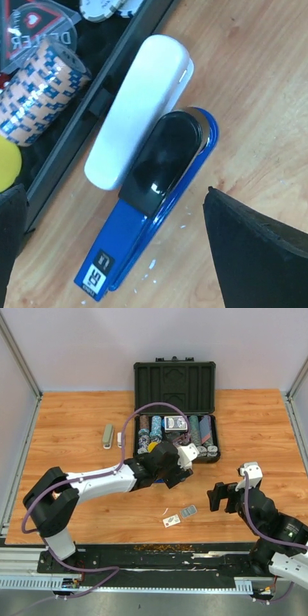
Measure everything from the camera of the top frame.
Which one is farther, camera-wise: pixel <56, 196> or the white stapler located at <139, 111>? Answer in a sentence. When pixel <56, 196> and the white stapler located at <139, 111> are compared by camera distance, the farther is pixel <56, 196>.
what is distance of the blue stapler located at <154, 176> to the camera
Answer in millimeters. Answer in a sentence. The camera is separated from the blue stapler located at <154, 176> by 174mm.
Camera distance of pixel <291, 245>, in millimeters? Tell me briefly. The estimated depth of pixel <291, 245> from the camera is 86mm.
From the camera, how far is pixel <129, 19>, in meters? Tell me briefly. Pixel <129, 19> is at a depth of 0.203m.
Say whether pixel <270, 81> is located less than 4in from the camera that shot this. No.
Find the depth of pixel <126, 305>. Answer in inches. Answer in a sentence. Seen from the camera, pixel <126, 305> lies at a depth of 9.4in.
